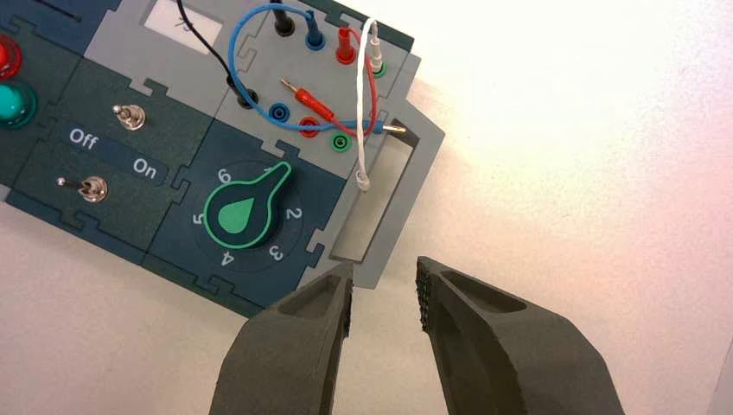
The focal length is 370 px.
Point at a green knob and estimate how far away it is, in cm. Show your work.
Pixel: (240, 212)
Endpoints: (242, 181), (264, 240)
Apparent size = √((264 - 242)² + (240 - 181)²) = 63 px
Actual size ≈ 3.8 cm
Distance = focal length × actual size / apparent size = 370 × 3.8 / 63 = 22.3 cm
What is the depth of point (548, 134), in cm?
33.7
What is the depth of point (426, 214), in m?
0.33
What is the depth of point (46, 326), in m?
0.32
